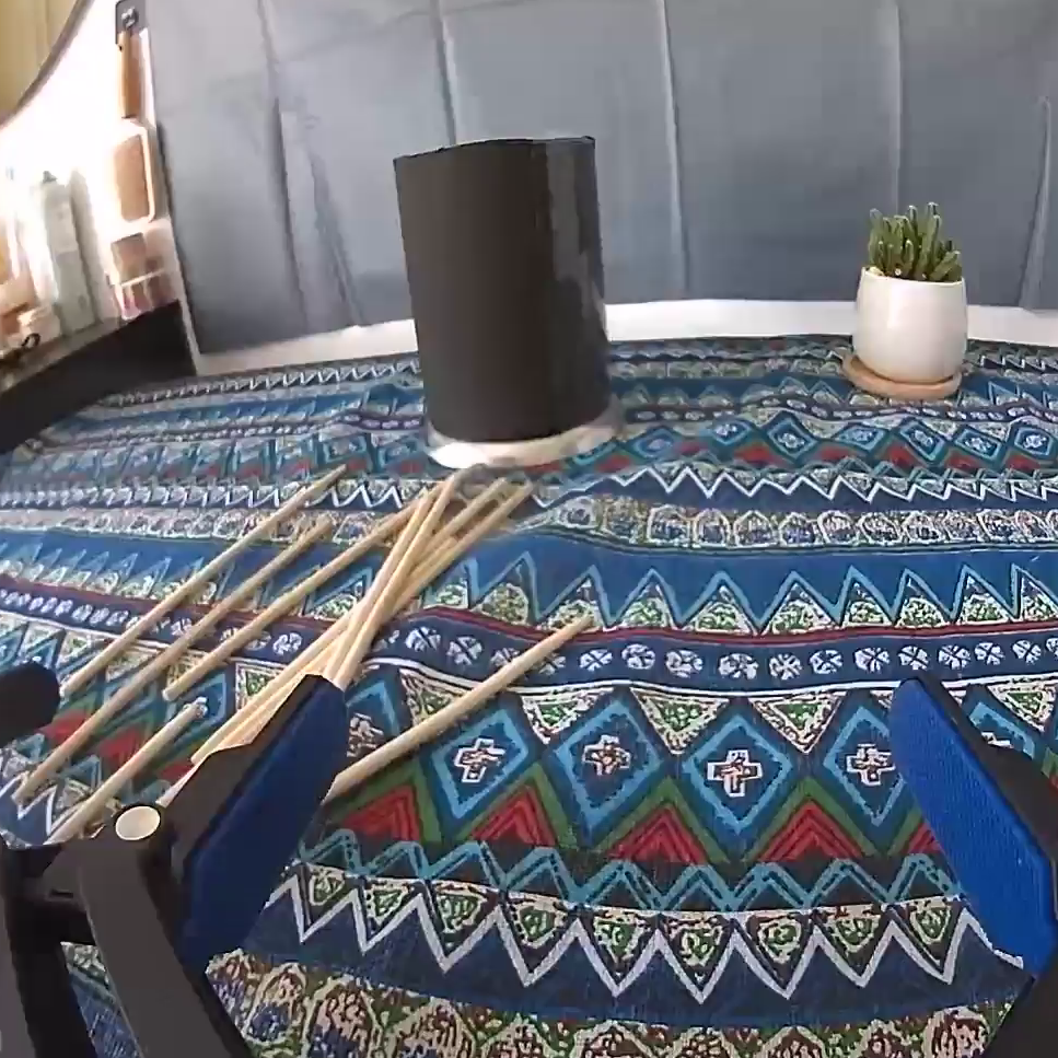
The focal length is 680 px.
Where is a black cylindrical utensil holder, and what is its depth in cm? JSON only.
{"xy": [499, 220], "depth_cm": 29.2}
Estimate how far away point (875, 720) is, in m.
0.175
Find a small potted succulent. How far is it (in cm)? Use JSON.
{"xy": [913, 318], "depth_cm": 37.3}
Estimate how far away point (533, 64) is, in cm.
51.5
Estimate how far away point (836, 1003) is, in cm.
10.4
